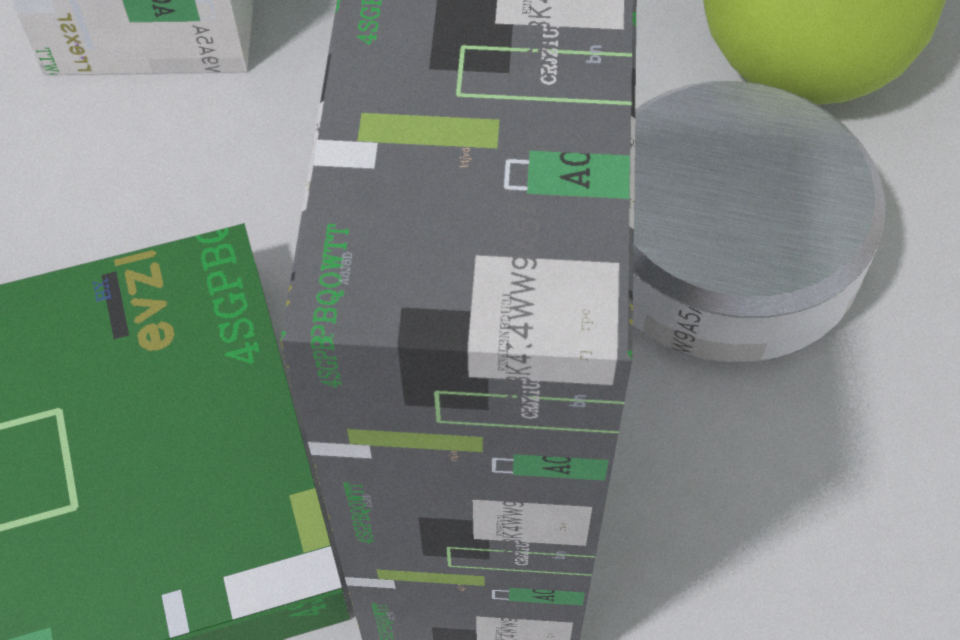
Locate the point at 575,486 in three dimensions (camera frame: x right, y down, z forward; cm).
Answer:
(1.8, 3.1, 25.2)

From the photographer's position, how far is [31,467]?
0.36 meters

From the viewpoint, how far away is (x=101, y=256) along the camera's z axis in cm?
42.1

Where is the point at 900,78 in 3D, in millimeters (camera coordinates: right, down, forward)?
(143, -82, 455)

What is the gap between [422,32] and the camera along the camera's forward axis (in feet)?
0.80

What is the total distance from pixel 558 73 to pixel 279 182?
0.21 m

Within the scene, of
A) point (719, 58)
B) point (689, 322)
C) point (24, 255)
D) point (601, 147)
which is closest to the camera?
point (601, 147)

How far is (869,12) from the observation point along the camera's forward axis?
39.7 cm

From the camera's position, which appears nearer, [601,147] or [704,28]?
[601,147]

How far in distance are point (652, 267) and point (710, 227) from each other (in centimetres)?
2.2

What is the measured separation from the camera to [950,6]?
472 mm

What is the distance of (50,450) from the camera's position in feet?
1.19

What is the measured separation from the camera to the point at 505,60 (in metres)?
0.24

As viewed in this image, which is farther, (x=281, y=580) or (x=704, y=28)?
(x=704, y=28)

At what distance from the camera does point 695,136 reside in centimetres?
39.9

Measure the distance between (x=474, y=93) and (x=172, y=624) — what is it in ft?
0.56

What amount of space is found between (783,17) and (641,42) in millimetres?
72
